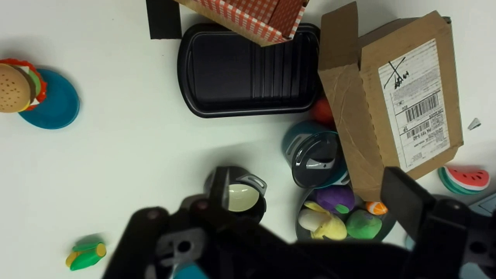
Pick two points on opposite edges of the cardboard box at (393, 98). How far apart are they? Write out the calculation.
Real size ~ 20.4 cm
Opposite edges: (330, 105), (457, 92)
Apparent size = sqrt((457 - 330)**2 + (105 - 92)**2) = 128 px
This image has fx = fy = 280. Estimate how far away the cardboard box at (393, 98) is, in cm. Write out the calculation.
Depth = focal length * real size / apparent size = 280 * 20.4 / 128 = 44.6 cm
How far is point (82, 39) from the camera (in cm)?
43.0
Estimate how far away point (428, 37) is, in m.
0.408
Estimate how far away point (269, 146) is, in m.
0.566
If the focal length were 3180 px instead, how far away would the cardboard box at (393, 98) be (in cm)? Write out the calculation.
Depth = focal length * real size / apparent size = 3180 * 20.4 / 128 = 506.8 cm
